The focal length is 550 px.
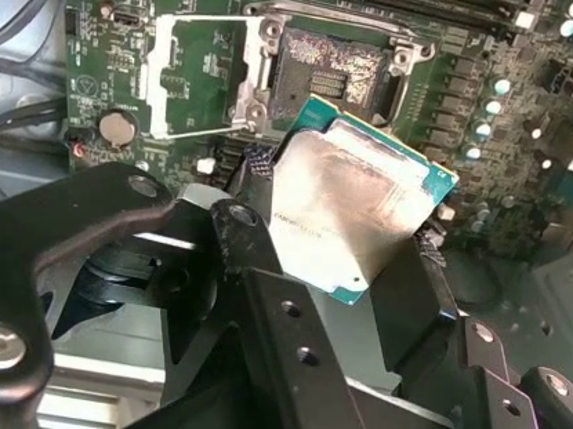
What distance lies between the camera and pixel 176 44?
30.0 centimetres

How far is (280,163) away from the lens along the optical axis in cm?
14.0

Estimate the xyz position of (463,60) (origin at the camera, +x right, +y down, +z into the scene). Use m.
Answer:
(0.094, -0.082, 0.294)

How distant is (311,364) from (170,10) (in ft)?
0.84

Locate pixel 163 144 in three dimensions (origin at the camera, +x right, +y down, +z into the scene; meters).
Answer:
(-0.073, -0.042, 0.331)

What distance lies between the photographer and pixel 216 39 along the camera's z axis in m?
0.30

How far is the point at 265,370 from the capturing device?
73 millimetres

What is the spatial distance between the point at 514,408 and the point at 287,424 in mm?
46

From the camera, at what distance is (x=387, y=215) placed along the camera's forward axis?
5.67 inches

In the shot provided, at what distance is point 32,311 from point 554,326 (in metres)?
0.28

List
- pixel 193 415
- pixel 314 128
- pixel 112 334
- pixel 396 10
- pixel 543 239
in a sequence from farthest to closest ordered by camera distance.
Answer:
1. pixel 543 239
2. pixel 396 10
3. pixel 112 334
4. pixel 314 128
5. pixel 193 415

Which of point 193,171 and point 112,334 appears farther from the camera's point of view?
point 193,171

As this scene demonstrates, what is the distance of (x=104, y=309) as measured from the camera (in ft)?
0.35

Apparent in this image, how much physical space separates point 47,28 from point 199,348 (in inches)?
10.84

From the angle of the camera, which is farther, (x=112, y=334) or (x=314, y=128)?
(x=112, y=334)

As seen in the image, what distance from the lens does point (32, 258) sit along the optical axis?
2.97 inches

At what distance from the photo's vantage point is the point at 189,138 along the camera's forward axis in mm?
328
